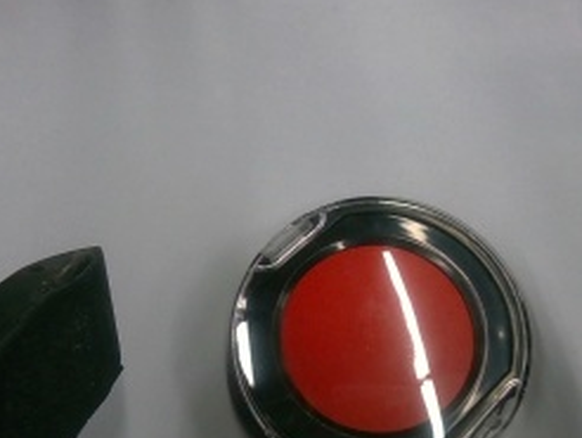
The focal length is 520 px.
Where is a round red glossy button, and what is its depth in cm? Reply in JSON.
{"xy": [379, 337], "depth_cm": 10.7}
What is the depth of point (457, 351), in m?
0.106
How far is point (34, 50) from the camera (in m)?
0.147
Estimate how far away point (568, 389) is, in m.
0.109
